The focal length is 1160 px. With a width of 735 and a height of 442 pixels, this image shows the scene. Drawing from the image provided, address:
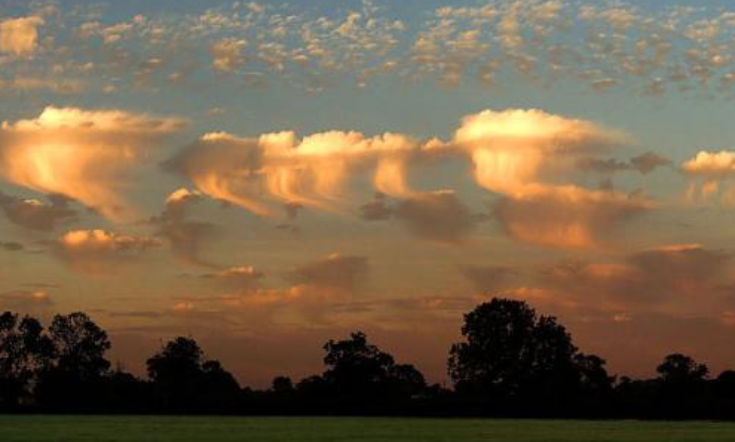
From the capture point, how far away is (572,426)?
218 feet

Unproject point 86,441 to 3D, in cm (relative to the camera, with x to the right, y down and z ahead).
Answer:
(-980, 770, 4021)

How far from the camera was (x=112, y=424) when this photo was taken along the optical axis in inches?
2461

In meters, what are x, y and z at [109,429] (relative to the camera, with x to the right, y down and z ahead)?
(-12.16, 9.82, 54.21)

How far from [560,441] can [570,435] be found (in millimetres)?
6958

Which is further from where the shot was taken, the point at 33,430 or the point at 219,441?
the point at 33,430

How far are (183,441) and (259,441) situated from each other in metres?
2.74

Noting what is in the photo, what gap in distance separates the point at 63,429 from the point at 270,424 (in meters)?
14.0

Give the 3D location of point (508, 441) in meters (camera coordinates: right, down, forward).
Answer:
(5.20, 8.13, 42.69)

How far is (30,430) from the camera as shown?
52.5m

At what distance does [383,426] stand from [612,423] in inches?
847

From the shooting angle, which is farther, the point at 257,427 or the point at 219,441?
the point at 257,427

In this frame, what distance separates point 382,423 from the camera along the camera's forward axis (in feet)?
229

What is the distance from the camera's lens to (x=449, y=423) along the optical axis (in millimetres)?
71777

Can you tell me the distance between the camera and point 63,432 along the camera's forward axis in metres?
49.8

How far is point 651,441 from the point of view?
44.4 metres

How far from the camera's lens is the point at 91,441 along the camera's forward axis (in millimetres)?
40179

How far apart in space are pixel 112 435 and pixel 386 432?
40.9 ft

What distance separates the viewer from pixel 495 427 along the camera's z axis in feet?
200

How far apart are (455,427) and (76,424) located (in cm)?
2078
